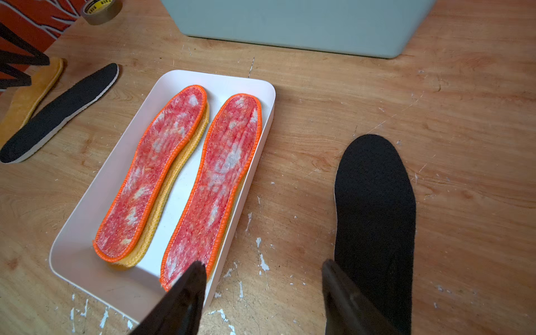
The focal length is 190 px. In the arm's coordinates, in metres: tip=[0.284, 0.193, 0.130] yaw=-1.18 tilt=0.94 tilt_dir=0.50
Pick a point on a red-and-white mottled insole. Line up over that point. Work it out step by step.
Red-and-white mottled insole: at (170, 130)
Going straight down, the gripper lands at: (279, 268)
Offset right in the picture ≈ -0.146 m
Offset up in the picture ≈ 0.160 m
Picture right, in the arm's axes = (cos(yaw), sin(yaw)) = (cos(-1.18), sin(-1.18)) = (0.381, -0.925)
Picture up, in the arm's axes = (-sin(yaw), cos(yaw)) = (0.925, 0.381)
Move = offset right · picture right + offset up · picture up = -0.146 · (0.381, -0.925) + 0.160 · (0.925, 0.381) = (0.092, 0.196) m
New position = tip + move = (0.284, 0.193) + (0.092, 0.196) = (0.376, 0.389) m
Length of the move = √(0.092² + 0.196²) = 0.217 m
Lined up to begin with (within 0.02 m)? 0.217 ≥ 0.02, so no
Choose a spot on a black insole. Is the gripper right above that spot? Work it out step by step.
Black insole: at (375, 198)
Going straight down, the gripper lands at: (279, 268)
Offset right in the picture ≈ 0.109 m
Offset up in the picture ≈ 0.064 m
Picture right, in the arm's axes = (cos(yaw), sin(yaw)) = (cos(-1.18), sin(-1.18)) = (0.381, -0.925)
Picture up, in the arm's axes = (-sin(yaw), cos(yaw)) = (0.925, 0.381)
Move = offset right · picture right + offset up · picture up = 0.109 · (0.381, -0.925) + 0.064 · (0.925, 0.381) = (0.101, -0.076) m
New position = tip + move = (0.284, 0.193) + (0.101, -0.076) = (0.385, 0.117) m
Length of the move = √(0.101² + (-0.076)²) = 0.126 m
Lined up (within 0.02 m)? 0.126 ≥ 0.02, so no
